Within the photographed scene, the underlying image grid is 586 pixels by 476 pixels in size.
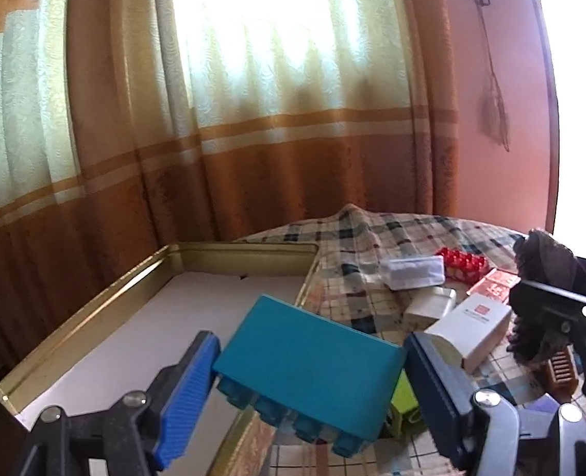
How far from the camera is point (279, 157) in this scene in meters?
0.701

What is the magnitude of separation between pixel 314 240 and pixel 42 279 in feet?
3.123

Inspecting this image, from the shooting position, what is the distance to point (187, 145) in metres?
0.689

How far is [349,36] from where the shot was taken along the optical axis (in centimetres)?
67.1

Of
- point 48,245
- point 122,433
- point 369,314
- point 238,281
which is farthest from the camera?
point 48,245

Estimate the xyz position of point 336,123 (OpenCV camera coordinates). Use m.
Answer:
(0.096, -0.258, 0.672)

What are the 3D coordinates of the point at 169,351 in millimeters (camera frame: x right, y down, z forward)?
(-110, 98, 249)

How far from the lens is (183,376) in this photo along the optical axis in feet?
0.276

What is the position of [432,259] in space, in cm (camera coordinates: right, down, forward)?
(12.4, 1.9, 26.2)

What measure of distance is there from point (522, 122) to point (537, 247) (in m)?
0.949

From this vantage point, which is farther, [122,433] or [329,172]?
[329,172]

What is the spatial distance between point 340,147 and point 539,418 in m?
0.683

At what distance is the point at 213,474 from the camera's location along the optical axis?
0.103 metres

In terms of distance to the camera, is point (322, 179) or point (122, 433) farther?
point (322, 179)

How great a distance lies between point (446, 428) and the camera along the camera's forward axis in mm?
65

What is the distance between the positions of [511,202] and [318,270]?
0.899 meters

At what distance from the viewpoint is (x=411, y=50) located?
0.582m

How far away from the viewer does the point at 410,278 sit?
10.34 inches

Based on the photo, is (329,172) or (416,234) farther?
(329,172)

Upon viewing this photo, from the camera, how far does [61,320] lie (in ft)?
2.826

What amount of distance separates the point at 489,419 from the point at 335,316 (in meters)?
0.233

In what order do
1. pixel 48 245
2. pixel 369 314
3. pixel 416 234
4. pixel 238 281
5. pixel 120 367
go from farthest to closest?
pixel 48 245, pixel 416 234, pixel 238 281, pixel 369 314, pixel 120 367

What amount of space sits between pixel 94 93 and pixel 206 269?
56.9 cm
